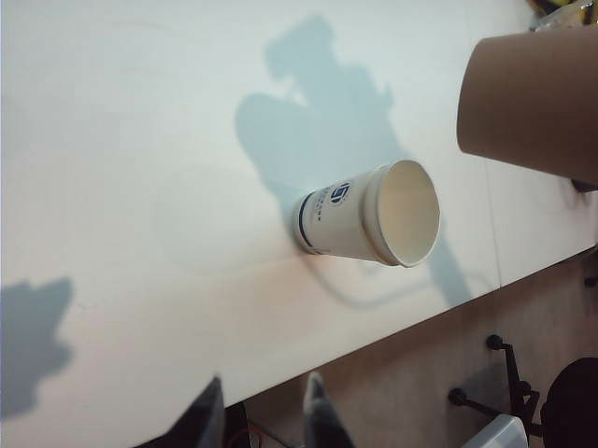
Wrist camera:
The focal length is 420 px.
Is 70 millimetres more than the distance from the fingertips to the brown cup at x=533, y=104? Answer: No.
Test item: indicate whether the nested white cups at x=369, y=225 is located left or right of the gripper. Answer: Right.
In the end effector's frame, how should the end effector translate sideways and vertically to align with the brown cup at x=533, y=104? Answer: Right by 98 millimetres / up by 39 millimetres.
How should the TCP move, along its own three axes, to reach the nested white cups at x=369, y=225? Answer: Right by 49 millimetres / down by 57 millimetres / forward by 182 millimetres.
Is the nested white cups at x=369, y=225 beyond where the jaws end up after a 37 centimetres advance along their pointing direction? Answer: No.
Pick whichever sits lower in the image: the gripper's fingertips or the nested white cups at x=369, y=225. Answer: The gripper's fingertips.
